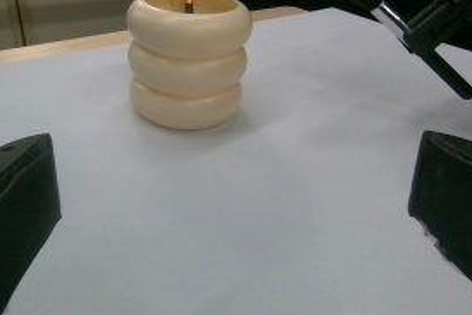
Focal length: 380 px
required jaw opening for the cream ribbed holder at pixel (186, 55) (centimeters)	10
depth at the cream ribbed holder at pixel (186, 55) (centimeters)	28
